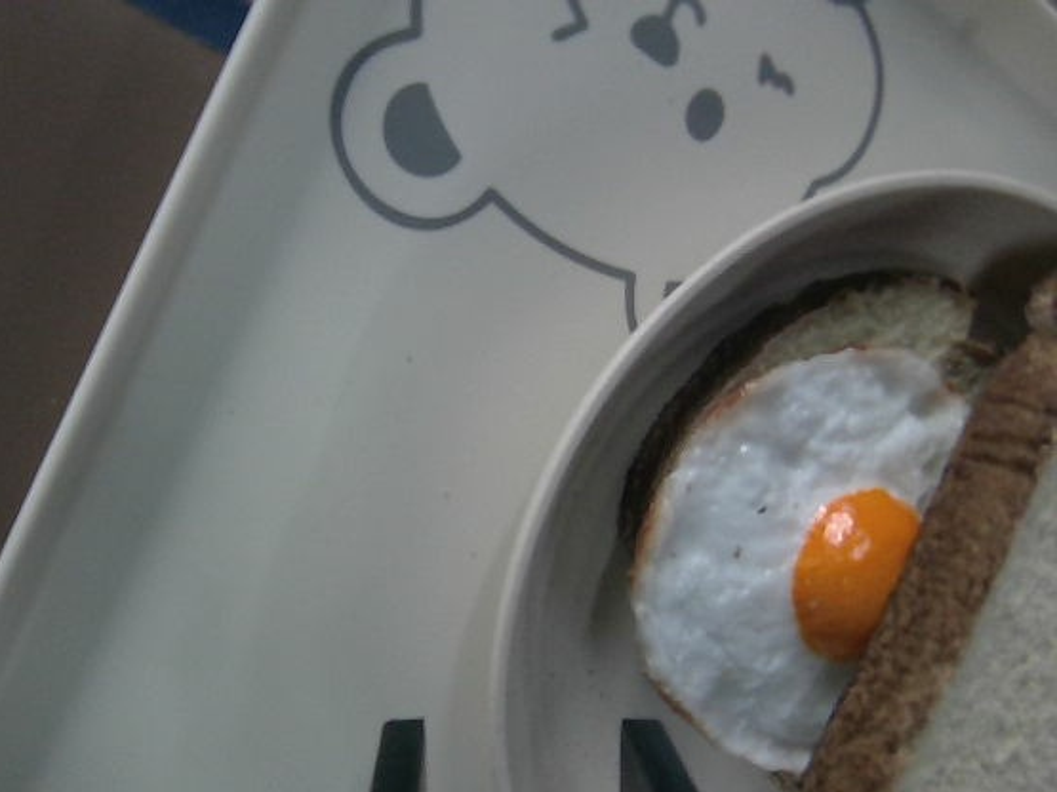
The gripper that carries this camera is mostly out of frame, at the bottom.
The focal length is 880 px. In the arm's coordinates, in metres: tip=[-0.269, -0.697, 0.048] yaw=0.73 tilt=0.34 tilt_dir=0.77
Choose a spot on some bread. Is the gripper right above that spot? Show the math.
Bread: pixel (936, 752)
Spot straight below the gripper: (443, 695)
Gap right in the picture ≈ 0.069 m
Gap up in the picture ≈ 0.004 m
Picture right, in the arm's axes = (cos(yaw), sin(yaw)) = (cos(0.73), sin(0.73)) = (0.745, 0.667)
Picture up, in the arm's axes = (-sin(yaw), cos(yaw)) = (-0.667, 0.745)
Move = gap right × picture right + gap up × picture up = 0.069 × (0.745, 0.667) + 0.004 × (-0.667, 0.745) = (0.049, 0.049) m
New position = tip + move = (-0.269, -0.697) + (0.049, 0.049) = (-0.220, -0.648) m
Distance to move = √(0.049² + 0.049²) = 0.069 m
Lined up (within 0.02 m)? 0.069 ≥ 0.02, so no
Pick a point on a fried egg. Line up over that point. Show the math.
Fried egg: pixel (779, 532)
Spot straight below the gripper: (443, 695)
Gap right in the picture ≈ 0.057 m
Gap up in the picture ≈ 0.041 m
Picture right, in the arm's axes = (cos(yaw), sin(yaw)) = (cos(0.73), sin(0.73)) = (0.745, 0.667)
Picture up, in the arm's axes = (-sin(yaw), cos(yaw)) = (-0.667, 0.745)
Move = gap right × picture right + gap up × picture up = 0.057 × (0.745, 0.667) + 0.041 × (-0.667, 0.745) = (0.015, 0.069) m
New position = tip + move = (-0.269, -0.697) + (0.015, 0.069) = (-0.254, -0.628) m
Distance to move = √(0.015² + 0.069²) = 0.071 m
Lined up to begin with (within 0.02 m)? 0.071 ≥ 0.02, so no
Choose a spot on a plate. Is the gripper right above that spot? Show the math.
Plate: pixel (568, 667)
Spot straight below the gripper: (443, 695)
Gap right in the picture ≈ 0.031 m
Gap up in the picture ≈ 0.003 m
Picture right, in the arm's axes = (cos(yaw), sin(yaw)) = (cos(0.73), sin(0.73)) = (0.745, 0.667)
Picture up, in the arm's axes = (-sin(yaw), cos(yaw)) = (-0.667, 0.745)
Move = gap right × picture right + gap up × picture up = 0.031 × (0.745, 0.667) + 0.003 × (-0.667, 0.745) = (0.021, 0.023) m
New position = tip + move = (-0.269, -0.697) + (0.021, 0.023) = (-0.248, -0.674) m
Distance to move = √(0.021² + 0.023²) = 0.031 m
Lined up (within 0.02 m)? 0.031 ≥ 0.02, so no
